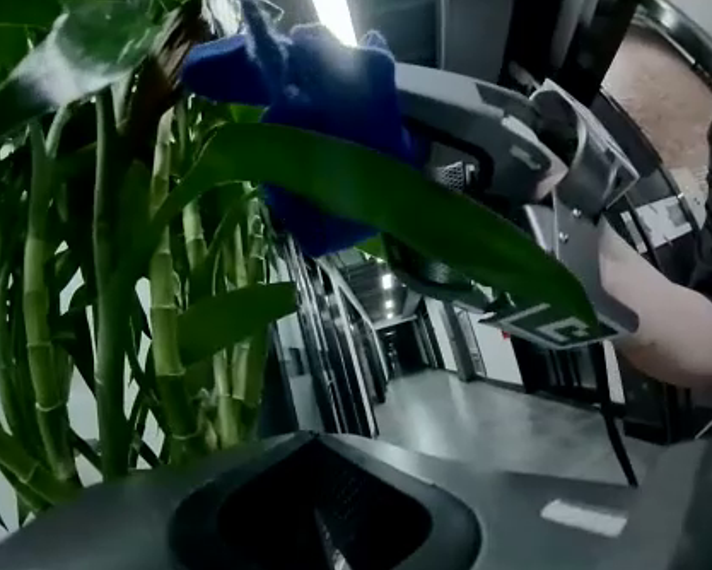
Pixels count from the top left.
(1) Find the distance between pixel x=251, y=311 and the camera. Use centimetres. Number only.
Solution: 13.8
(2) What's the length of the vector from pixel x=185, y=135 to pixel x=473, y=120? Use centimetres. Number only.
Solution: 21.0
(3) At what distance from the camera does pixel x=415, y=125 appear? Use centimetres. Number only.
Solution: 11.7
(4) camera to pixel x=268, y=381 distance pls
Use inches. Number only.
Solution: 46.6
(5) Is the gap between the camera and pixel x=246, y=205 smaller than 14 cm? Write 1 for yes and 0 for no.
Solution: 0
